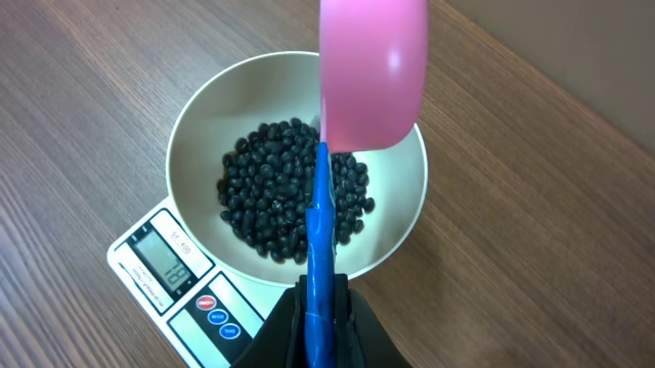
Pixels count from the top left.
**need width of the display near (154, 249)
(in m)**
0.021 metres

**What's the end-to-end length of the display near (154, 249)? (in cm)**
4.9 centimetres

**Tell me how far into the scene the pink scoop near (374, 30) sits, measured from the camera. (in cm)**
10.8 centimetres

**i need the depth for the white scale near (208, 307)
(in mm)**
254 millimetres

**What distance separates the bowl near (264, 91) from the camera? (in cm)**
26.4 centimetres

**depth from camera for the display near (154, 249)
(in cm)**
26.7 centimetres

